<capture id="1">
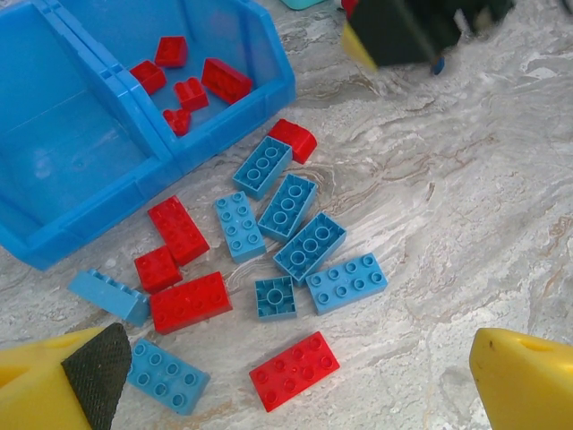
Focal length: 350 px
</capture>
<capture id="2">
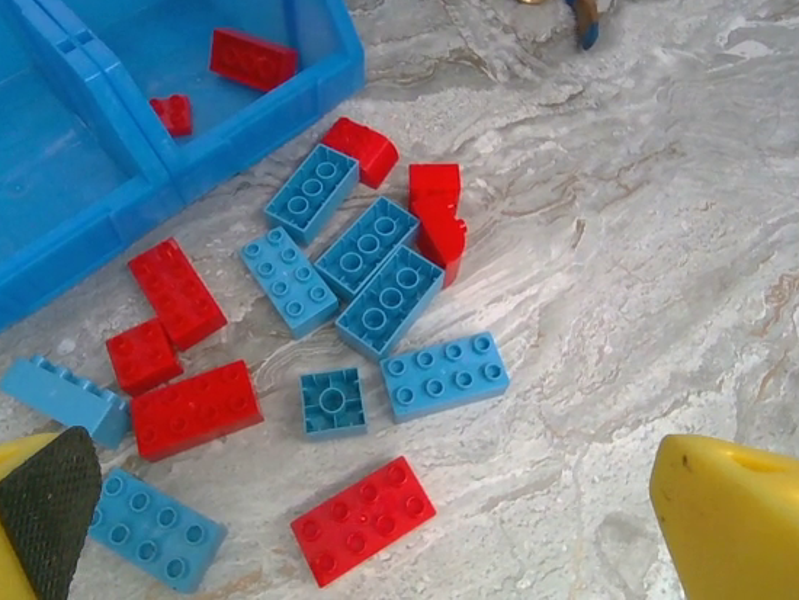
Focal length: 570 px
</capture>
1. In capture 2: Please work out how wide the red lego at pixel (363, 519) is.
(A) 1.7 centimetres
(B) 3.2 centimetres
B
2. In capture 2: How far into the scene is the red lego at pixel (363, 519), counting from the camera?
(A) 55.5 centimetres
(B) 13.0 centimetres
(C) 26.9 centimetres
C
